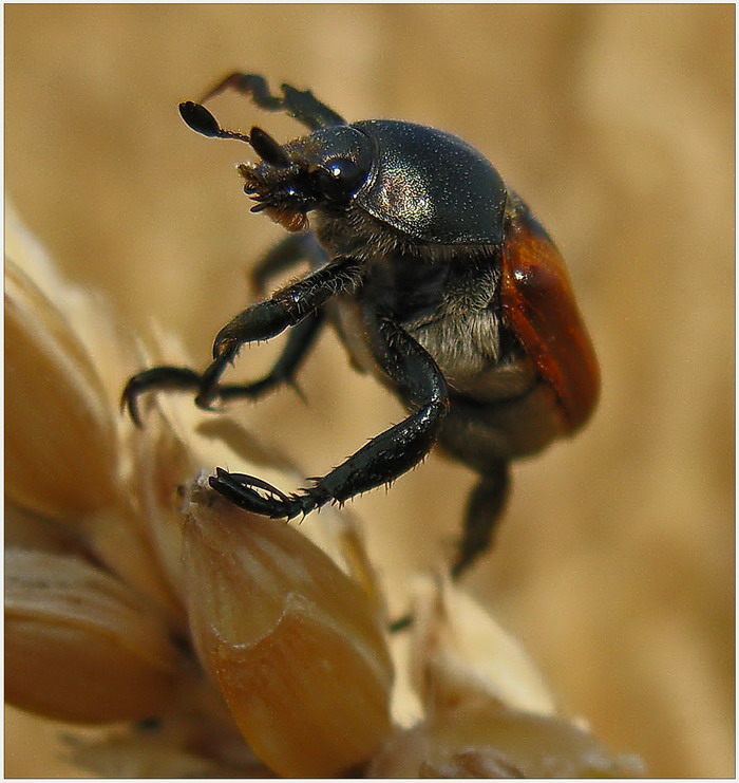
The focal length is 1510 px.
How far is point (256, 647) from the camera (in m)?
0.032
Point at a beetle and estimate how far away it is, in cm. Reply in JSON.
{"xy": [400, 301], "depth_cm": 3.9}
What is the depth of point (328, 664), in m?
0.034
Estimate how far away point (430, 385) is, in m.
0.037
